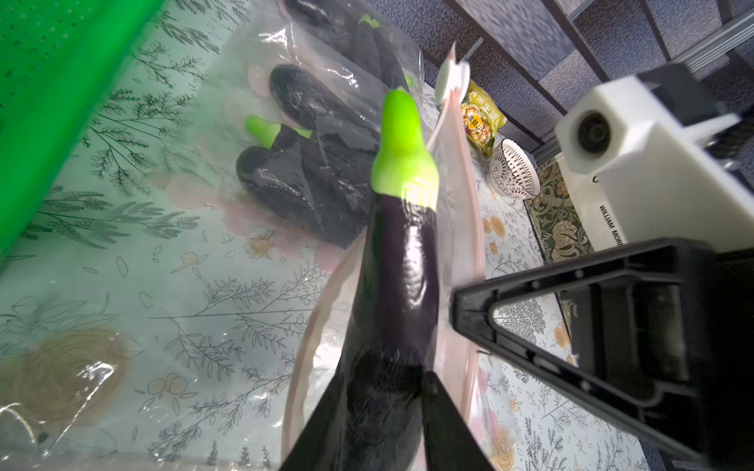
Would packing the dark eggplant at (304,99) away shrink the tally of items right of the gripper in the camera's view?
No
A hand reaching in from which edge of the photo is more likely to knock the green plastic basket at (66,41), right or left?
Left
